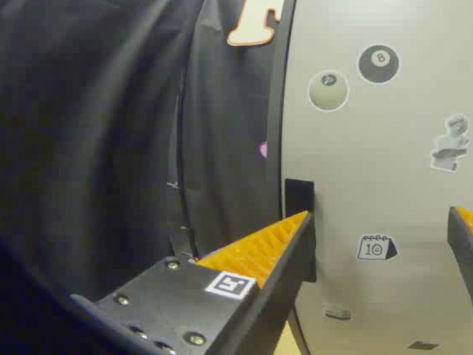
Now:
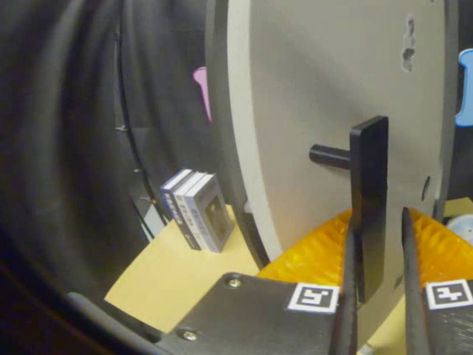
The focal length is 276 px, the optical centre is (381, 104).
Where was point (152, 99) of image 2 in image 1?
[213, 162]
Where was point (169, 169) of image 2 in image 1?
[221, 238]
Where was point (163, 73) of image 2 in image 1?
[225, 140]
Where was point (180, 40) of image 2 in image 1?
[247, 106]
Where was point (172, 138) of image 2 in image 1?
[228, 208]
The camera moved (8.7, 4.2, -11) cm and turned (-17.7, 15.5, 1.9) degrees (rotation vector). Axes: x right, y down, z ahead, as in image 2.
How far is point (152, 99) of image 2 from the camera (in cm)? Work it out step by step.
In image 1: (213, 162)
Lens distortion: too large to triangulate
Depth: about 73.9 cm
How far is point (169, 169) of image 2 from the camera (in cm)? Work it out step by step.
In image 1: (221, 238)
Lens distortion: too large to triangulate
Depth: about 80.4 cm
